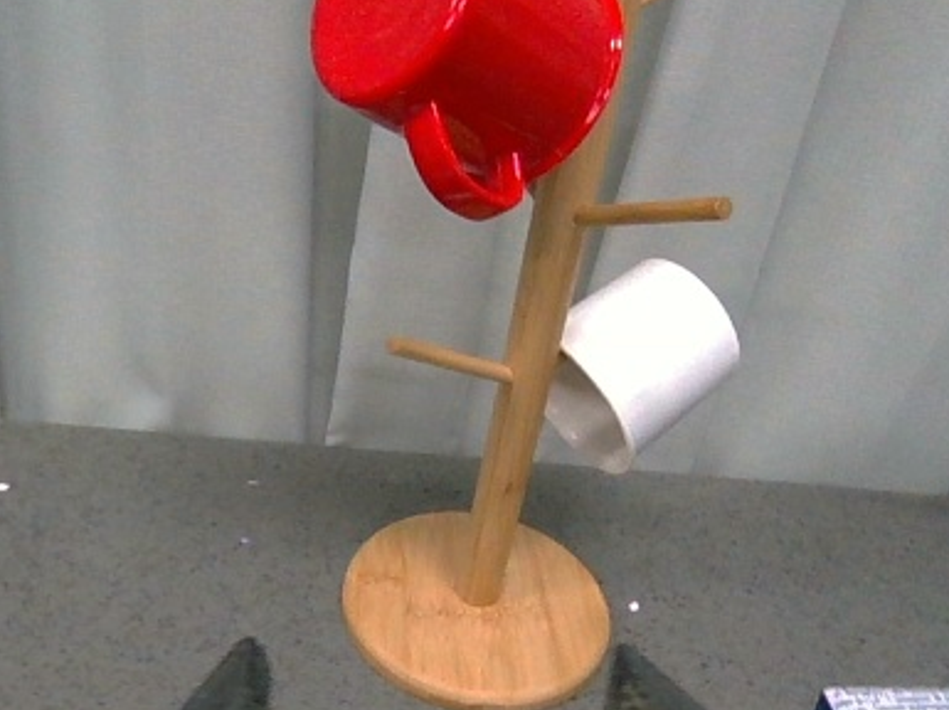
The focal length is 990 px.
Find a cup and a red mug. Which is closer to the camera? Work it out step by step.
Cup: pixel (649, 343), depth ≈ 39.7 cm
Red mug: pixel (474, 40), depth ≈ 26.7 cm
Compare the depths: 26.7 < 39.7
Closer to the camera: red mug
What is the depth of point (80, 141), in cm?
50.0
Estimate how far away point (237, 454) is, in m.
0.58
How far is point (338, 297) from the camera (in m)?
0.55
